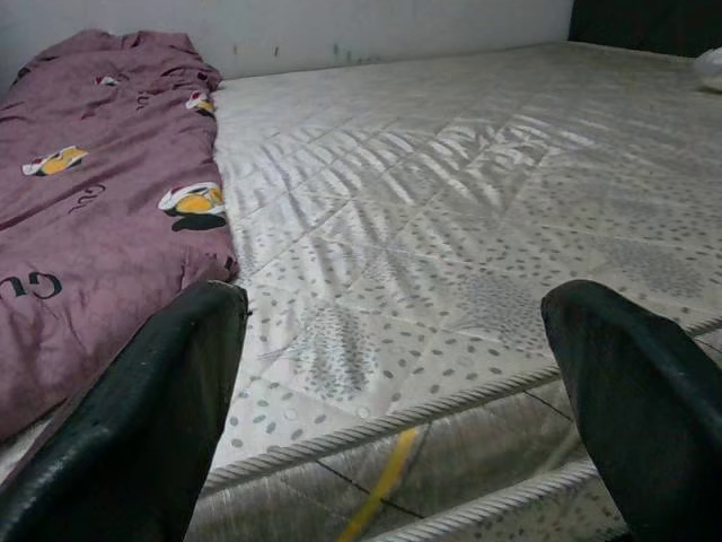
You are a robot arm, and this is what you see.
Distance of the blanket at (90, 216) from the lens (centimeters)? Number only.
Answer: 52.1
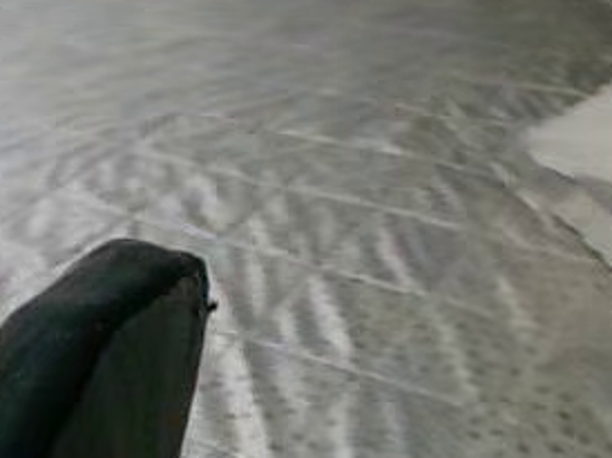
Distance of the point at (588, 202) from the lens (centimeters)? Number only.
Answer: 65.2
